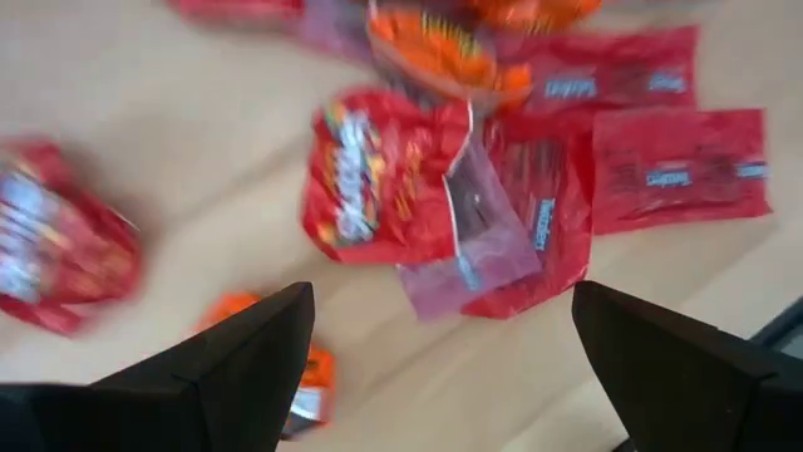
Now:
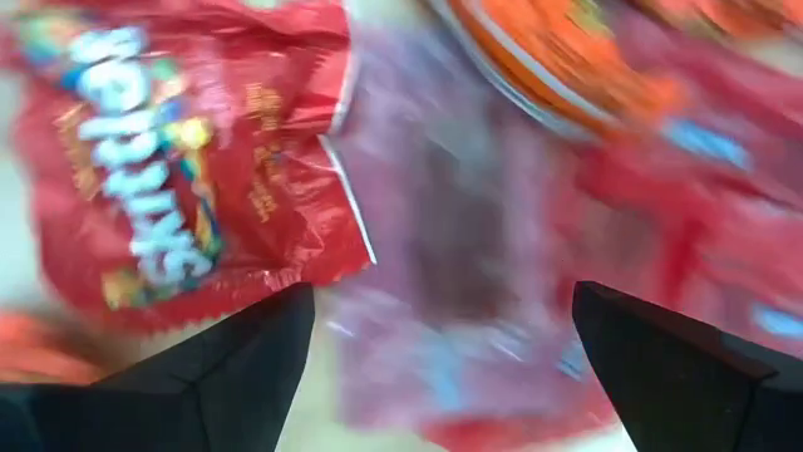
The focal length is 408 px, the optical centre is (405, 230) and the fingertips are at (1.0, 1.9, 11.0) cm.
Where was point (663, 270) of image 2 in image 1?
[572, 169]
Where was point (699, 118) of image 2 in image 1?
[559, 74]
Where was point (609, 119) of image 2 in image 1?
[503, 95]
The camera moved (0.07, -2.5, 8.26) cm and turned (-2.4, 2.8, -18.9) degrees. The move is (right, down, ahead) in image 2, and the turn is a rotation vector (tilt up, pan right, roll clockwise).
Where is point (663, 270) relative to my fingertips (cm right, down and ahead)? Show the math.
In image 1: (572, 169)
Lens distortion: small
Corrected for the turn = (572, 169) rotated by (2.4, -2.8, 18.9) degrees = (563, 207)
Parallax in x = 563 - 663 = -100 px
Pixels from centre = 563 - 405 = 158 px
Depth = (focal length · move right - pixels from centre · move ahead) / parallax = (408 · 0.07 - 158 · 8.26) / (-100) = (28.56 - 1305.08) / (-100) = -1276.52 / (-100) = 12.8 cm
Right of the camera = (x - centre x) · depth / focal length = (663 - 405) · 12.8 / 408 = 8.1 cm
Down from the camera = (y - centre y) · depth / focal length = (270 - 230) · 12.8 / 408 = 1.3 cm
From the fingertips = (right, down, depth) - fingertips = (8.1, 1.3, 12.8) - (1.0, 1.9, 11.0) = (7.1, -0.6, 1.8) cm
Between the fingers? no
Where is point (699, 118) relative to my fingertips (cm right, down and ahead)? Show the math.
In image 1: (559, 74)
Lens distortion: small
Corrected for the turn = (559, 74) rotated by (2.4, -2.8, 18.9) degrees = (583, 113)
Parallax in x = 583 - 699 = -116 px
Pixels from centre = 583 - 405 = 178 px
Depth = (focal length · move right - pixels from centre · move ahead) / parallax = (408 · 0.07 - 178 · 8.26) / (-116) = (28.56 - 1470.28) / (-116) = -1441.72 / (-116) = 12.4 cm
Right of the camera ≈ 9.1 cm
Down from the camera ≈ -3.4 cm
From the fingertips = (right, down, depth) - fingertips = (9.1, -3.4, 12.4) - (1.0, 1.9, 11.0) = (8.1, -5.3, 1.4) cm
Between the fingers? no
